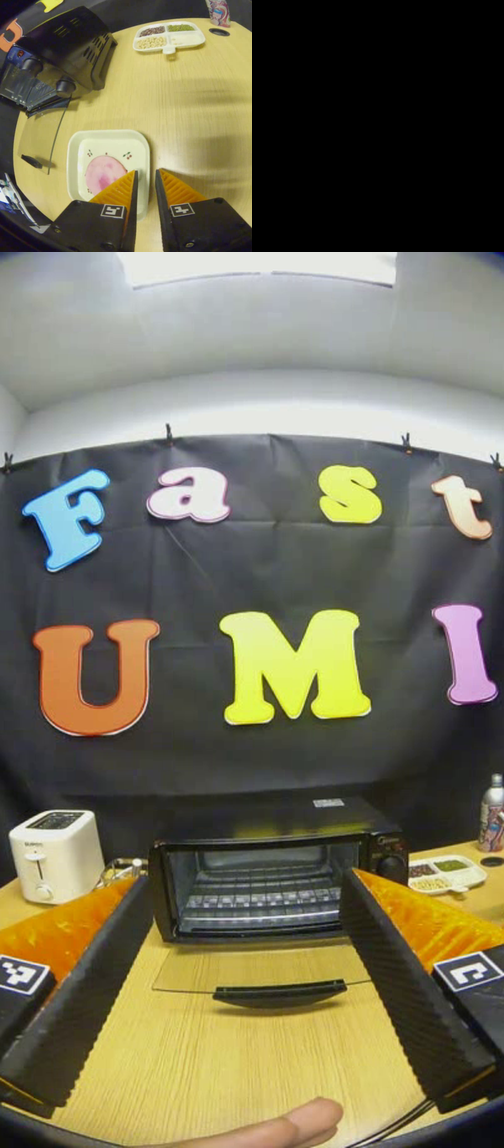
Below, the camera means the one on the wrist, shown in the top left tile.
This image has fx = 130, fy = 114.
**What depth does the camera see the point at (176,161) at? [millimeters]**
137

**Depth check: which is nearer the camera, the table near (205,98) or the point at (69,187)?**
table near (205,98)

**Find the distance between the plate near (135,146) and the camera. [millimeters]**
168

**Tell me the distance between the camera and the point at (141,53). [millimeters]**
220

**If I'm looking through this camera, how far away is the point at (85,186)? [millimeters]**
189

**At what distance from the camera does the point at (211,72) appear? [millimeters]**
140

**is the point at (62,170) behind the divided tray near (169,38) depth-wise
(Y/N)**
Y.

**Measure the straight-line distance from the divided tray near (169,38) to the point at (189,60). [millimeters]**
81

